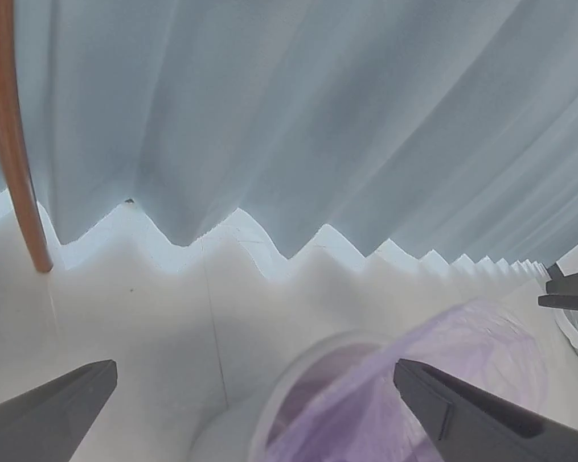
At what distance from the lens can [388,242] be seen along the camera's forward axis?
0.72 meters

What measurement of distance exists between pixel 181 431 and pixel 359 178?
1.340 ft

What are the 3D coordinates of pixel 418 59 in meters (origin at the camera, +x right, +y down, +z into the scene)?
(0.157, -0.198, 0.306)

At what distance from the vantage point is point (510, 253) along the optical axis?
1.04 metres

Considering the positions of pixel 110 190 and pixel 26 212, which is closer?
pixel 26 212

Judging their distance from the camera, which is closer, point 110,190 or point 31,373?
point 31,373

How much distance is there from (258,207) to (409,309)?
18.42 inches

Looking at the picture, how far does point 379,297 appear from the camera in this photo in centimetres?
67.7

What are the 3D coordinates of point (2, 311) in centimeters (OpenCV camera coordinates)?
(-36.6, 11.0, 27.0)

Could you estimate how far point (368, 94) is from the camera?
0.36 metres

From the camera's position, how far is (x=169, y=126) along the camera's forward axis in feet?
1.07

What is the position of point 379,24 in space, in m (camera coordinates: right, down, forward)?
(0.117, -0.248, 0.309)

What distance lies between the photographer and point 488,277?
1.01 metres

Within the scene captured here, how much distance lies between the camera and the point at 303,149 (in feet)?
1.44

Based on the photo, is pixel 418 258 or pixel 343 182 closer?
pixel 343 182

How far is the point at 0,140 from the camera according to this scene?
17.4 cm

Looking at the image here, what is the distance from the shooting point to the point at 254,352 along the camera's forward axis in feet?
1.39

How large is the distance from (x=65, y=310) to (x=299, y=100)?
42.6 centimetres

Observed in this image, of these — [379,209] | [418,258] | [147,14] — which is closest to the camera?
[147,14]

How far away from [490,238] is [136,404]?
37.97 inches

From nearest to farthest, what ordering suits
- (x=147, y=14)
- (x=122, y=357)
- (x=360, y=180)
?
(x=147, y=14) → (x=122, y=357) → (x=360, y=180)

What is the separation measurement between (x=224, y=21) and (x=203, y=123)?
110 mm

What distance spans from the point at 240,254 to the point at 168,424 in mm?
301
